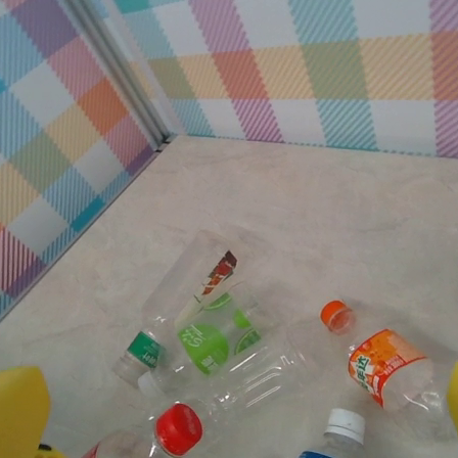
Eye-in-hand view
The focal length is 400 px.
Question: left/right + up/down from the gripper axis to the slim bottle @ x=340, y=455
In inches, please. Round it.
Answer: You'd move 3 in right and 8 in down.

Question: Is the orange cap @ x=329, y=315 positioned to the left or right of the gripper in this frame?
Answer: For the orange cap @ x=329, y=315, it's right.

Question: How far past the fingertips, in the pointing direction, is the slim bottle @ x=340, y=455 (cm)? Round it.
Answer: 13 cm along the approach axis.

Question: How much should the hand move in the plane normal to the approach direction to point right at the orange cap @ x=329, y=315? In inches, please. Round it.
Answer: Move 4 in right and 7 in down.

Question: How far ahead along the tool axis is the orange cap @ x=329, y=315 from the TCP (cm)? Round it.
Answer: 27 cm forward.

